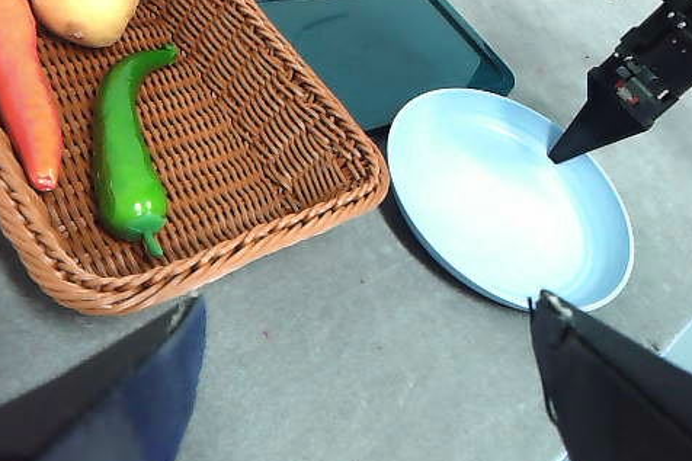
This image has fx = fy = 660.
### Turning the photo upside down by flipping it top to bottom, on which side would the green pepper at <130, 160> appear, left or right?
left

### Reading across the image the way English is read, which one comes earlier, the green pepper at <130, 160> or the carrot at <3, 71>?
the carrot

